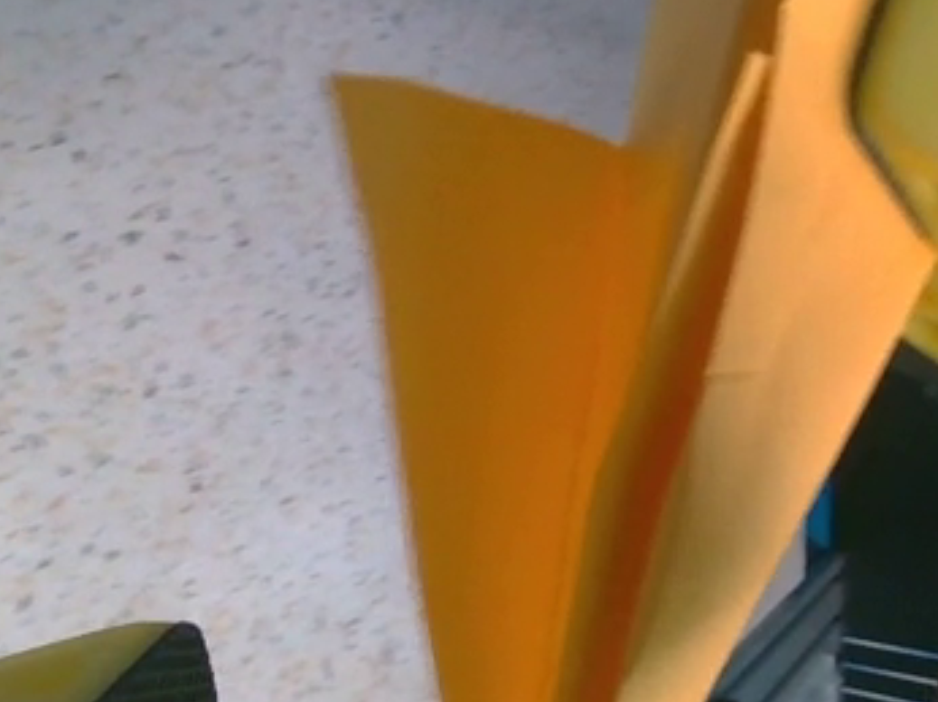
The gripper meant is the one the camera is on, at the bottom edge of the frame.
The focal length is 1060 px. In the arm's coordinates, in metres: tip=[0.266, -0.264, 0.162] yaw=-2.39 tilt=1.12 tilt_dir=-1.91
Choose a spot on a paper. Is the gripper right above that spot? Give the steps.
Paper: pixel (641, 332)
Where the gripper would land: (572, 678)
Error right in the image ≈ 0.005 m
Error up in the image ≈ 0.031 m
Image right, in the arm's axes = (cos(yaw), sin(yaw)) = (cos(-2.39), sin(-2.39)) = (-0.731, -0.683)
Image up, in the arm's axes = (-sin(yaw), cos(yaw)) = (0.683, -0.731)
Move = error right × image right + error up × image up = 0.005 × (-0.731, -0.683) + 0.031 × (0.683, -0.731) = (0.018, -0.026) m
New position = tip + move = (0.266, -0.264) + (0.018, -0.026) = (0.284, -0.290) m
Distance to move = √(0.018² + (-0.026)²) = 0.032 m
Lined up (within 0.02 m)? 0.032 ≥ 0.02, so no
